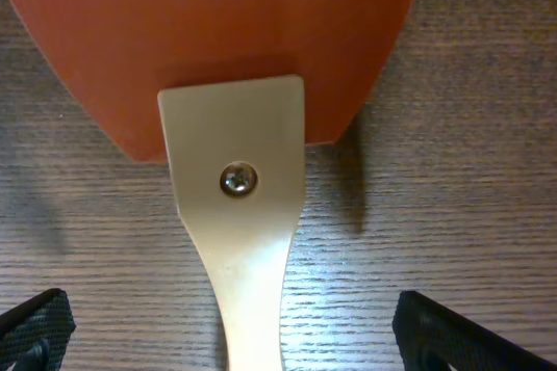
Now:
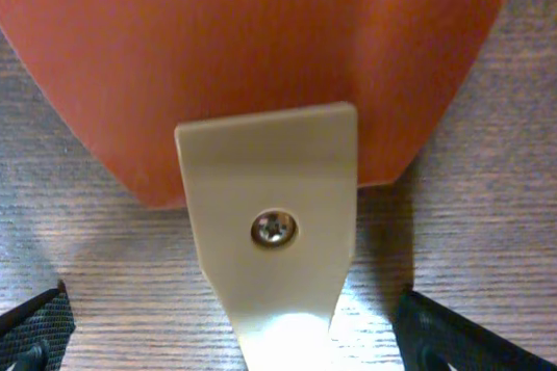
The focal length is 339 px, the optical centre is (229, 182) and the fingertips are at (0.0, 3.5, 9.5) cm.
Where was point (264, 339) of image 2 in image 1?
[233, 276]
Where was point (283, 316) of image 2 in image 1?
[247, 254]
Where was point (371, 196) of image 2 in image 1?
[321, 160]
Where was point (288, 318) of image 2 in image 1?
[252, 256]
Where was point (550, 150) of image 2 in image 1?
[461, 122]
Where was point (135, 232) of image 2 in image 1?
[122, 189]
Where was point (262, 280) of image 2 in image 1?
[230, 223]
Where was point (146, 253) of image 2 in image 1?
[132, 209]
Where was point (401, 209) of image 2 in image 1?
[347, 171]
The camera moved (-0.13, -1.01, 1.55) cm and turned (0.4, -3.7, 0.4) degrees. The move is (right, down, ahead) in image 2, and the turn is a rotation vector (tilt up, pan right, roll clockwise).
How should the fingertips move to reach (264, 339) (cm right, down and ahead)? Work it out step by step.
Same point in image 1: (233, 276)
Lens distortion: small
Without the rotation = (233, 276) rotated by (-0.4, 3.7, -0.4) degrees = (256, 279)
Disparity in y = 279 - 339 = -60 px
Pixels from centre = 279 - 182 = 97 px
Depth = (focal length * move down - pixels from centre * move ahead) / disparity = (339 * (-1.01) - 97 * 1.55) / (-60) = (-342.39 - 150.35) / (-60) = -492.74 / (-60) = 8.2 cm
Right of the camera = (x - centre x) * depth / focal length = (264 - 229) * 8.2 / 339 = 0.8 cm
Down from the camera = (y - centre y) * depth / focal length = (339 - 182) * 8.2 / 339 = 3.8 cm
Offset = (right, down, depth) - fingertips = (0.8, 3.8, 8.2) - (0.0, 3.5, 9.5) = (0.8, 0.3, -1.3) cm
If I closed now, would that point be between the fingertips? yes
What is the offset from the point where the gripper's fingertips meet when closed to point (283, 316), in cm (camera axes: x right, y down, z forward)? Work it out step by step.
Same point in image 1: (247, 254)
Lens distortion: small
Without the rotation = (247, 254) rotated by (-0.4, 3.7, -0.4) degrees = (270, 257)
Disparity in y = 257 - 316 = -59 px
Pixels from centre = 257 - 182 = 75 px
Depth = (focal length * move down - pixels from centre * move ahead) / disparity = (339 * (-1.01) - 75 * 1.55) / (-59) = (-342.39 - 116.25) / (-59) = -458.64 / (-59) = 7.8 cm
Right of the camera = (x - centre x) * depth / focal length = (283 - 229) * 7.8 / 339 = 1.2 cm
Down from the camera = (y - centre y) * depth / focal length = (316 - 182) * 7.8 / 339 = 3.1 cm
Offset = (right, down, depth) - fingertips = (1.2, 3.1, 7.8) - (0.0, 3.5, 9.5) = (1.2, -0.4, -1.7) cm
If I closed now, would that point be between the fingertips? maybe
